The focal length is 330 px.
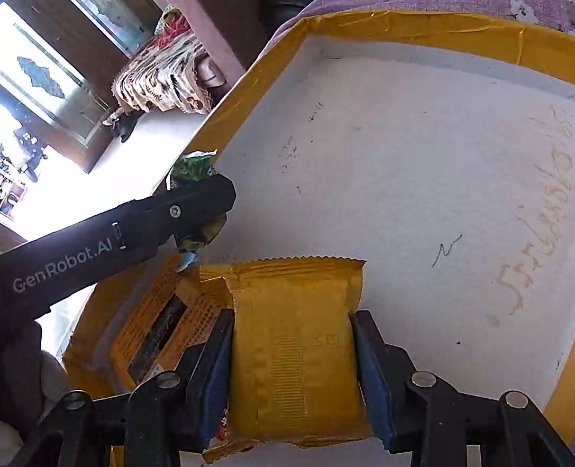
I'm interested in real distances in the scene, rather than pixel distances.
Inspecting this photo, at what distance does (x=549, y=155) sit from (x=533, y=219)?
0.042m

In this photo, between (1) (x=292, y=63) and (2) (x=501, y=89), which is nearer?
(2) (x=501, y=89)

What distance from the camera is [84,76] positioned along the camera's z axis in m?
2.256

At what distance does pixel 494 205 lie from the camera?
0.439 feet

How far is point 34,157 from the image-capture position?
345.4cm

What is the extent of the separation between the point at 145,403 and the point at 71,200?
313.2 centimetres

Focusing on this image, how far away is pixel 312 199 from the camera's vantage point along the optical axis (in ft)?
0.609

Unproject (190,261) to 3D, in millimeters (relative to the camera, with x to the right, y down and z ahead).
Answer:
(-55, 16, 180)

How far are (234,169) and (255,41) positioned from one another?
1232mm

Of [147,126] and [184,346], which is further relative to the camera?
[147,126]

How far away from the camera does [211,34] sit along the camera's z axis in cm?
110.1

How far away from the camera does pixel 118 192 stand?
2.032 m

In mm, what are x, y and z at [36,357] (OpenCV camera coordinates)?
(-100, 49, 94)

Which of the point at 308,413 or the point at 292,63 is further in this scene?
the point at 292,63

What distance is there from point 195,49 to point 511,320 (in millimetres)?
1774

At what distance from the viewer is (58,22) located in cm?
184.2

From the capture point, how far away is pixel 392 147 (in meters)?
0.177

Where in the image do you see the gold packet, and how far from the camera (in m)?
[295,347], 0.102 m
